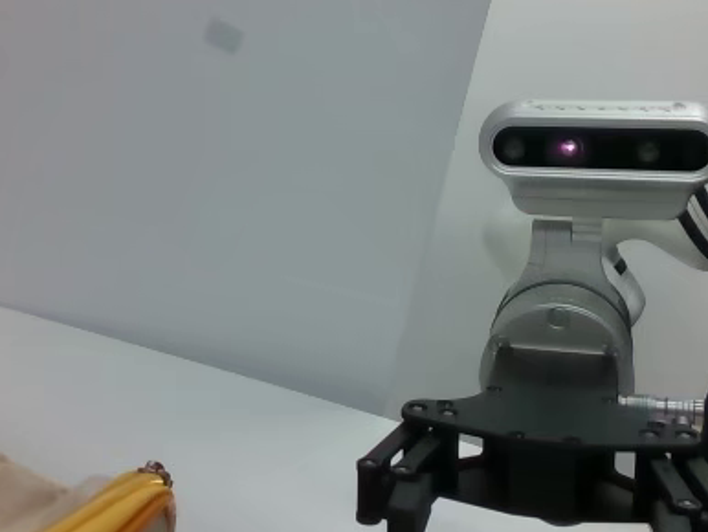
1. How far off is the spot at pixel [123, 290] from whoever took this picture in millimetres? Tell me briefly.
The depth of the spot at pixel [123, 290] is 937 millimeters.
2. Distance to the spot at pixel [499, 28] exceeds distance to the spot at pixel [134, 50] by how much in millimetres? Answer in a sentence.
Seen from the camera, the spot at pixel [499, 28] lies further off than the spot at pixel [134, 50] by about 714 millimeters.
3. whats closer to the camera the spot at pixel [156, 422] or the spot at pixel [254, 166]
Answer in a sentence.
Looking at the spot at pixel [156, 422] and the spot at pixel [254, 166], the camera sits closer to the spot at pixel [156, 422].
4. Where along the depth axis is the spot at pixel [35, 63], counting from the camera in millimetres? Answer in a sentence.
Measured from the camera, the spot at pixel [35, 63] is 921 millimeters away.
5. Can you tell how far the spot at pixel [90, 21] is from the camera in millimetres? Answer in a sentence.
The spot at pixel [90, 21] lies at roughly 913 millimeters from the camera.
